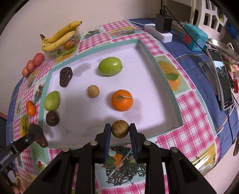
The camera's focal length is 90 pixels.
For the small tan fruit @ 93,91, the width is 2 centimetres.
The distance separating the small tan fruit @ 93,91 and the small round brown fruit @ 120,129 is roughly 9 centimetres.
